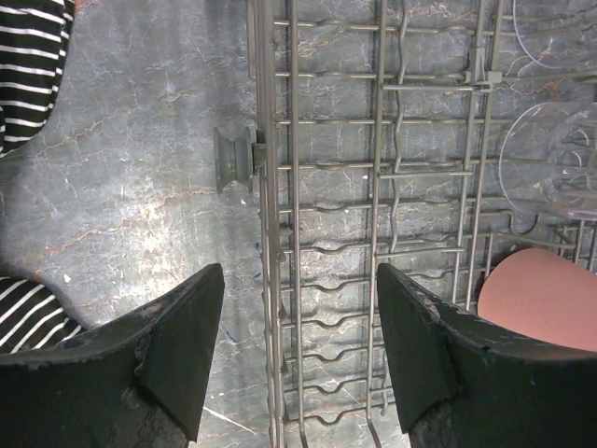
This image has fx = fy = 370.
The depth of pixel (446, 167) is 0.27 m.
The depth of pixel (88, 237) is 0.23 m.
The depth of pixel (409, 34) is 0.24 m.
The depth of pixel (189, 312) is 0.10 m.
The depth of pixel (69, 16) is 0.19 m.
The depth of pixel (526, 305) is 0.25 m.
